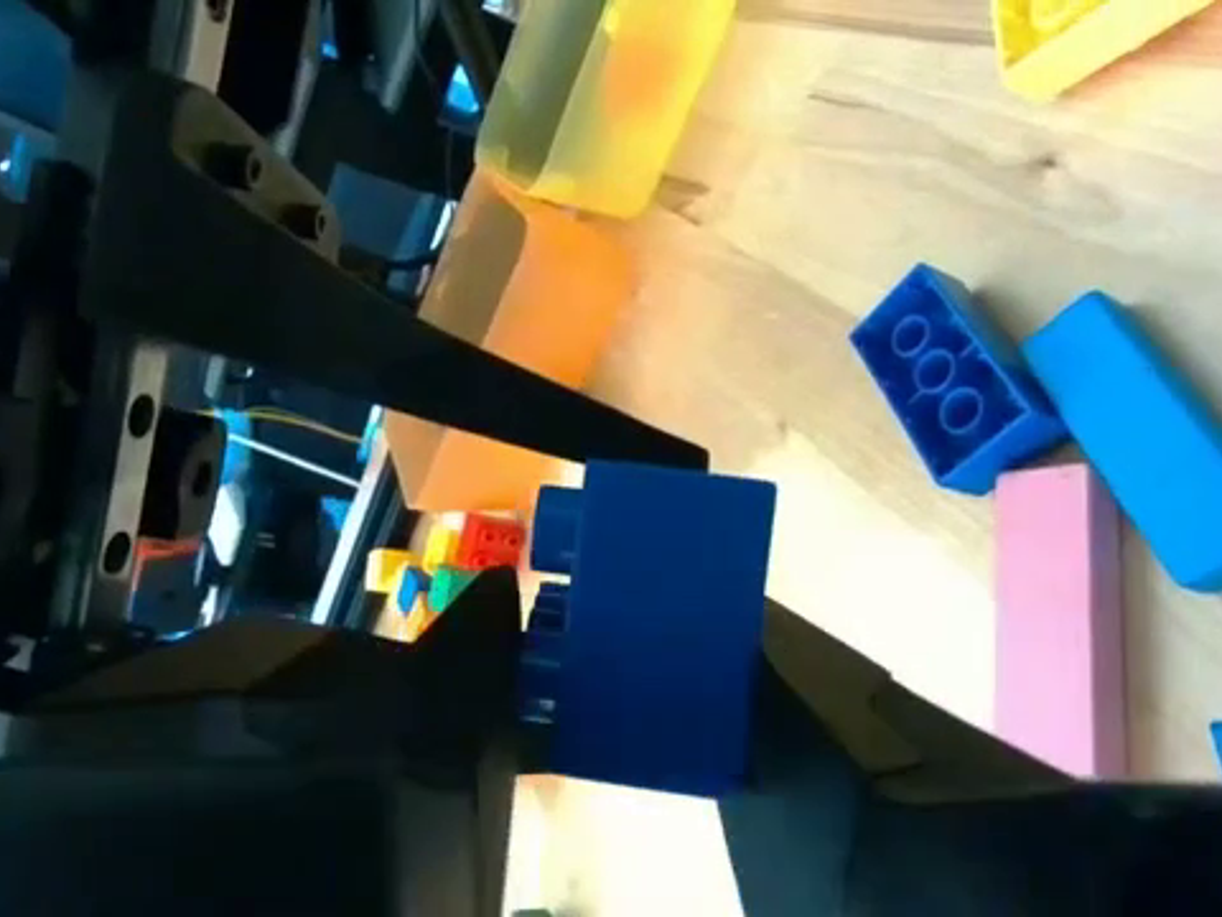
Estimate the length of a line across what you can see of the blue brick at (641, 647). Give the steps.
Actual size ~ 3.0 cm
Opposite edges: (628, 782), (659, 470)
Apparent size = sqrt((659 - 628)**2 + (782 - 470)**2) = 314 px
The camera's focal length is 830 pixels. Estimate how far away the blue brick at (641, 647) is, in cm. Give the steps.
Distance = focal length * actual size / apparent size = 830 * 3.0 / 314 = 7.9 cm
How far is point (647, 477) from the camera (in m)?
0.082
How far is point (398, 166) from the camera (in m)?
0.873
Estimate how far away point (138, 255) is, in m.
0.100
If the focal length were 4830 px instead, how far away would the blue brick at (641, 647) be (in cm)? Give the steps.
Distance = focal length * actual size / apparent size = 4830 * 3.0 / 314 = 46.1 cm
